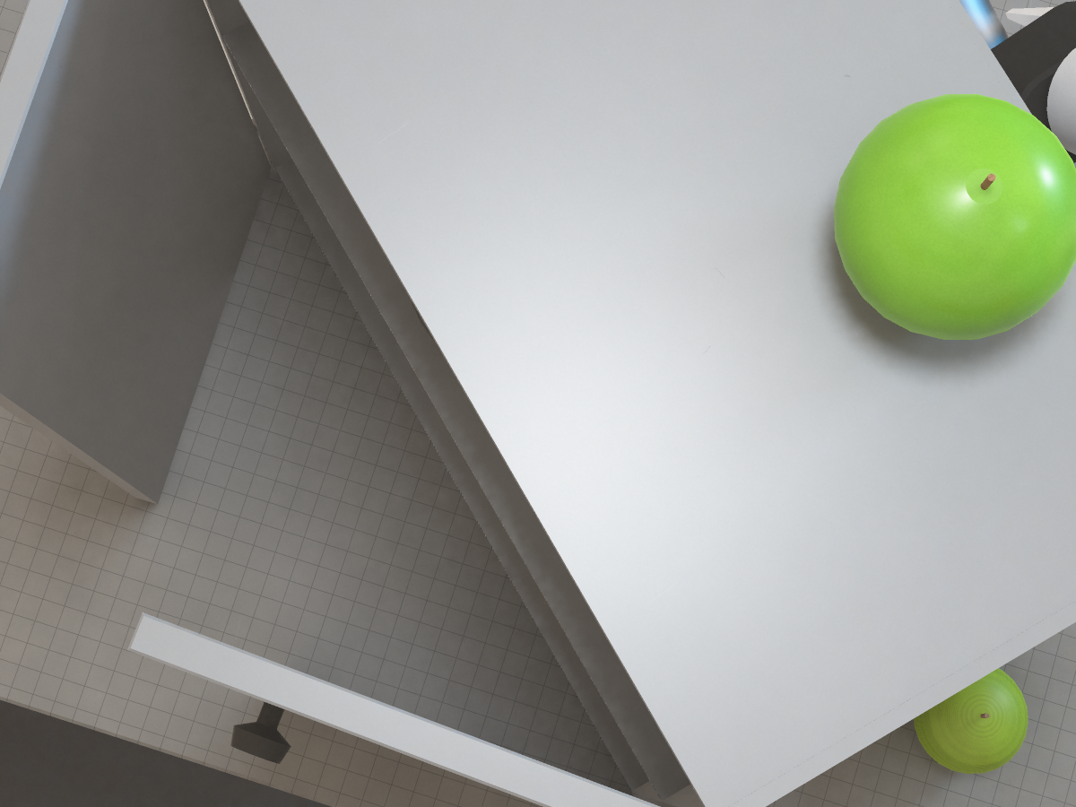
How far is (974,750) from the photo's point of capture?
1086mm

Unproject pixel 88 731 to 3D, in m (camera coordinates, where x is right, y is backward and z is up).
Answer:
(-0.435, -1.929, -0.317)

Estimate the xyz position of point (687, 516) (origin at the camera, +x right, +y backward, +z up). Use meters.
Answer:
(0.053, -0.705, -0.040)

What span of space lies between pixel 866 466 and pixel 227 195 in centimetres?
49.9

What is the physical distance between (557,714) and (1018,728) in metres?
0.256

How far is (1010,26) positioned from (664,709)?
665mm

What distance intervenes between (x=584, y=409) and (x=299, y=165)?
0.985ft

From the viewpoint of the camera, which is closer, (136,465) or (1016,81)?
(1016,81)

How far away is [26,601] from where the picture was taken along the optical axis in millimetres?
1145

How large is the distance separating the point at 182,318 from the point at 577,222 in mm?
408

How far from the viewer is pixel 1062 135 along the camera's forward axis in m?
0.952

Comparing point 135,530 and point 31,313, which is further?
point 135,530

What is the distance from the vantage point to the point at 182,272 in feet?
3.421

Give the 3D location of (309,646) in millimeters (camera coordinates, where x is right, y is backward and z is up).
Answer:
(-131, -1143, -139)

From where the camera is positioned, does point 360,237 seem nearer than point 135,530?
Yes

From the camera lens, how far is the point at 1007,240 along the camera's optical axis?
64.7 cm

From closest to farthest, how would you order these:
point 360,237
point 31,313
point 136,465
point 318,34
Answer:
point 318,34, point 31,313, point 360,237, point 136,465

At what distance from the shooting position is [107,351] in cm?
93.9

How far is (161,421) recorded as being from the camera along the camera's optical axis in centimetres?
109.9

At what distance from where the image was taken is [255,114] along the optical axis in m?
1.087

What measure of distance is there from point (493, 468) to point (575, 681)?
0.803 feet

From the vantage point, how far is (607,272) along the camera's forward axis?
720mm

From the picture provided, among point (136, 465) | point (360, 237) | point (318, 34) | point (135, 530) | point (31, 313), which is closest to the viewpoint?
point (318, 34)
